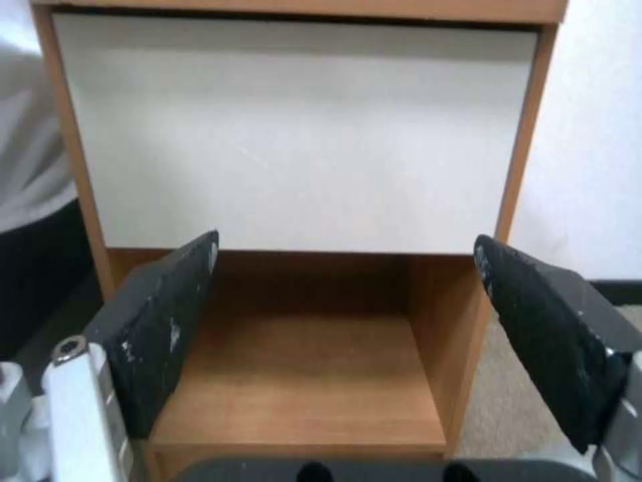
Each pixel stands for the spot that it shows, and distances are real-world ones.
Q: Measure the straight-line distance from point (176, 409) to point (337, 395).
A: About 22.3 cm
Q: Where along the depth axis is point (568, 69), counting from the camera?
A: About 55.9 cm
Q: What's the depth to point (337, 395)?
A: About 46.7 cm
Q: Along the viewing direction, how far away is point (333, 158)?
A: About 27.3 cm
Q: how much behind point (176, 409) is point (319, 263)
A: About 23.7 cm
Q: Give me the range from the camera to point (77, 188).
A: About 28.0 cm
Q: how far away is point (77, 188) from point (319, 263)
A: About 46.0 cm
